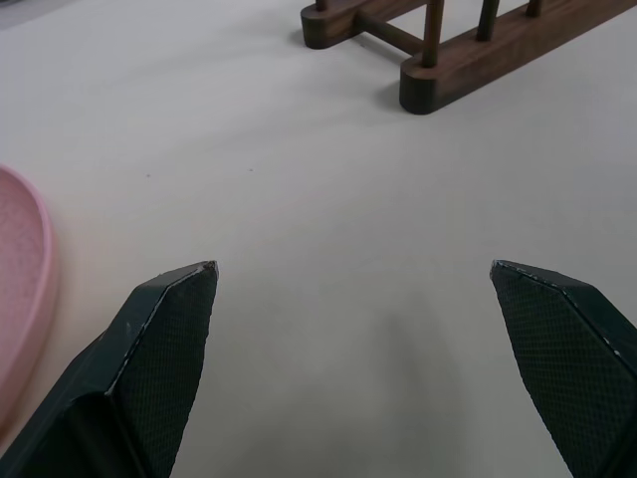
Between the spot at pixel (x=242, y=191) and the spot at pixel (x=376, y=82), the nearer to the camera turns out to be the spot at pixel (x=242, y=191).
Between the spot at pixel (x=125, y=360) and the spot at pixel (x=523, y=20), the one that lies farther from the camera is the spot at pixel (x=523, y=20).
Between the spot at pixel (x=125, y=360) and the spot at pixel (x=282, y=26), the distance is 11.3 inches.
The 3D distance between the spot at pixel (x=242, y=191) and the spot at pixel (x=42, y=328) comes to 3.6 inches.
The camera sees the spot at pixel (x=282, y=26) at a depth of 11.3 inches.
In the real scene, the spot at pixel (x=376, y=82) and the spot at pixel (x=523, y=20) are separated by 3.3 inches, point to point.
